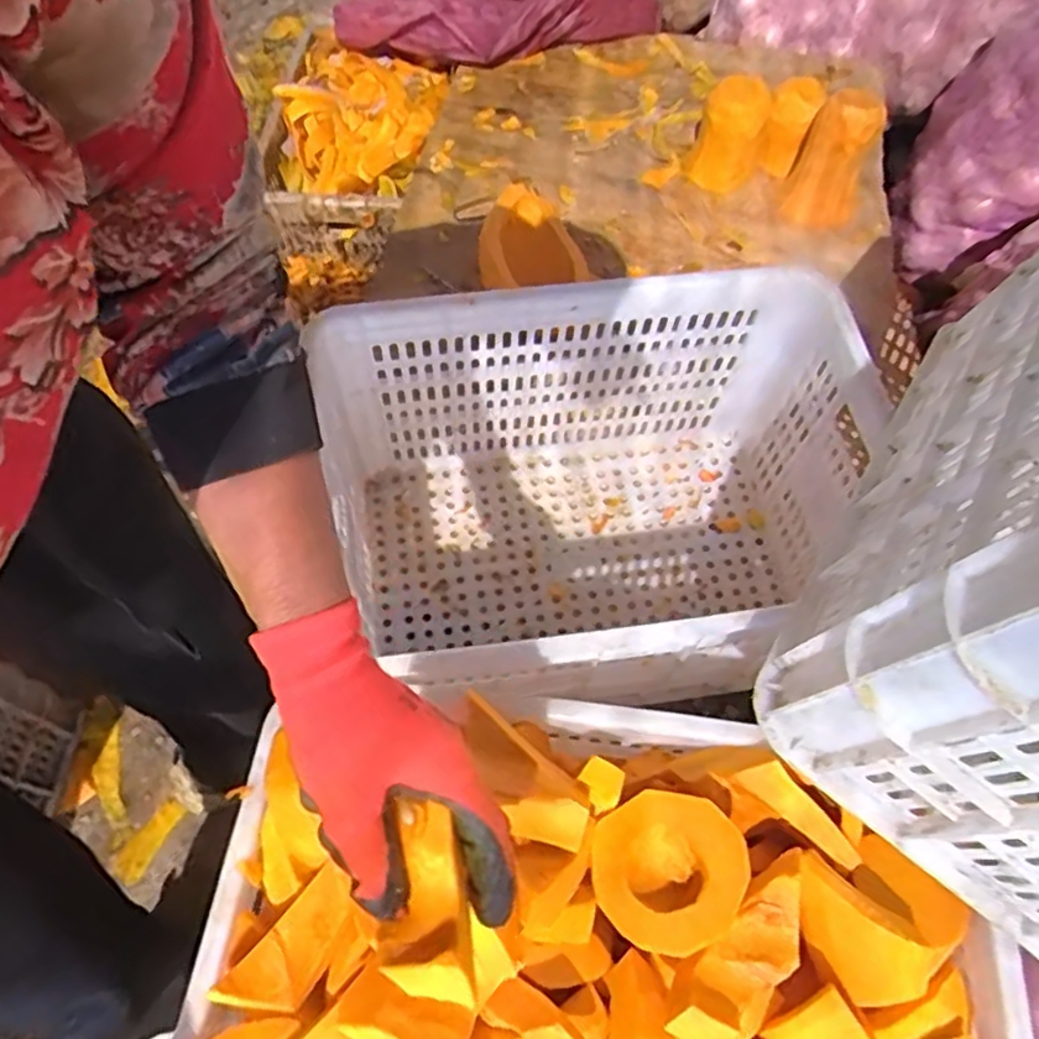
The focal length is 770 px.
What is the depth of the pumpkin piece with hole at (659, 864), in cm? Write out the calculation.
Endpoints: (672, 792), (672, 957)
True size ~ 10.7 cm
Size in pixels = 957 - 792 = 165 px
Depth = focal length * true size / size in pixels = 770 * 10.7 / 165 = 49.9 cm
